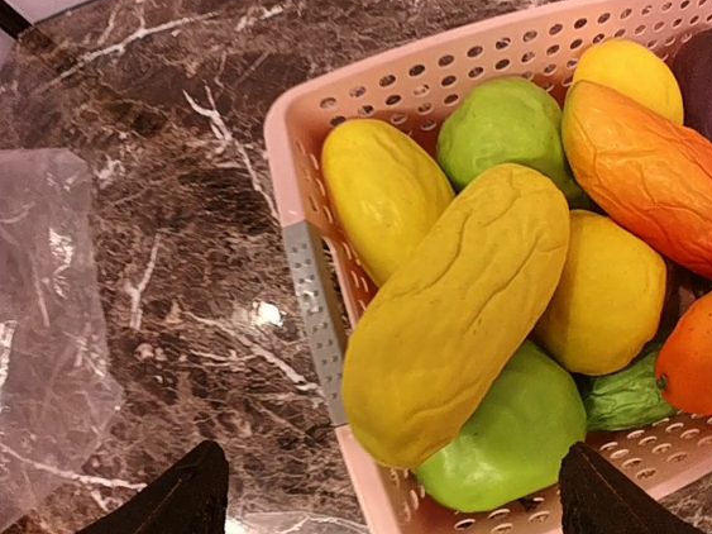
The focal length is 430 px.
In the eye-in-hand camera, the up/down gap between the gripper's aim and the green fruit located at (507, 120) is 6.2cm up.
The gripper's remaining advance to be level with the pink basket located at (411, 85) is 15.3cm.
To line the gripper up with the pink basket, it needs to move 0.8cm to the right.
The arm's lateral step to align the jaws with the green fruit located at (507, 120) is 4.8cm to the right.
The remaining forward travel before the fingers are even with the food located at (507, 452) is 3.1cm.
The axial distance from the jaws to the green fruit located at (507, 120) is 12.0cm.
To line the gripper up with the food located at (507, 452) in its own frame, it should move 4.0cm to the right and 3.5cm down.
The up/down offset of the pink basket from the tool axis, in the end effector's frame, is 7.4cm up.
